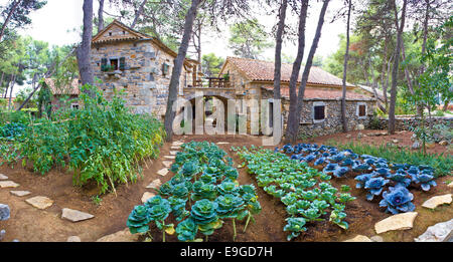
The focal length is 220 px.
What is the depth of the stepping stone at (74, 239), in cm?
217.1
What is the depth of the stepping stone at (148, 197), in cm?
335.5
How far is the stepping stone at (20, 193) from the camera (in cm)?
287.3
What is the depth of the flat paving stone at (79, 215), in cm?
256.6
